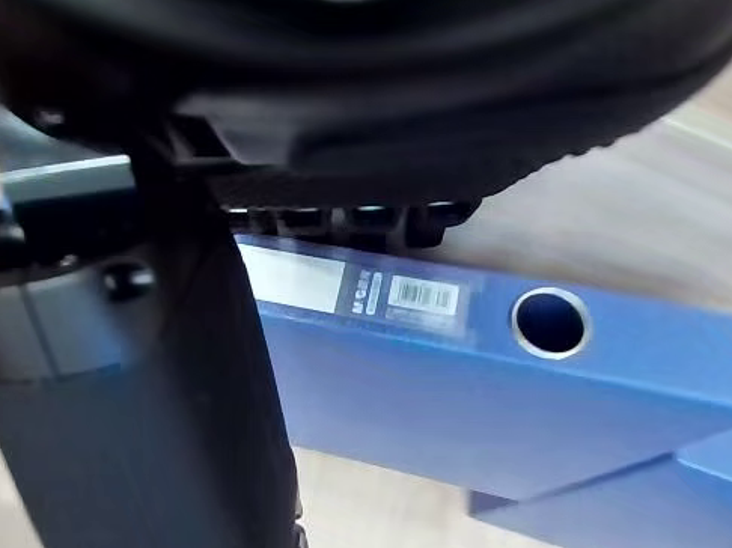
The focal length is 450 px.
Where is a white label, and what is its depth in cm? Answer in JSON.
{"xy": [414, 294], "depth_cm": 13.8}
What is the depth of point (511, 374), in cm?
13.4
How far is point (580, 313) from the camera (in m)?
0.129
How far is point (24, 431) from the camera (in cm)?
5.1
